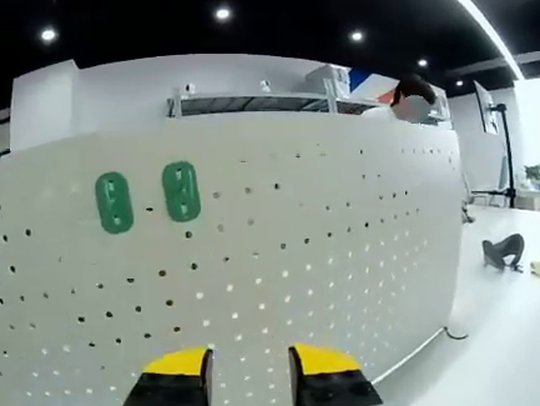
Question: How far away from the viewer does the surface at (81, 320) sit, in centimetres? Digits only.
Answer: 15

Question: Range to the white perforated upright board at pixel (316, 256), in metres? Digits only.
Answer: 0.24

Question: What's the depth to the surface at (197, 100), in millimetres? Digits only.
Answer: 2003

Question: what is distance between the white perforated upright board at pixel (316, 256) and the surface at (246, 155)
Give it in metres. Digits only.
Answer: 0.11

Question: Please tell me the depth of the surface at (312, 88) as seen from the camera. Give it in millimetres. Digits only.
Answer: 2827

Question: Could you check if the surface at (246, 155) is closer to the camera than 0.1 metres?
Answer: nope

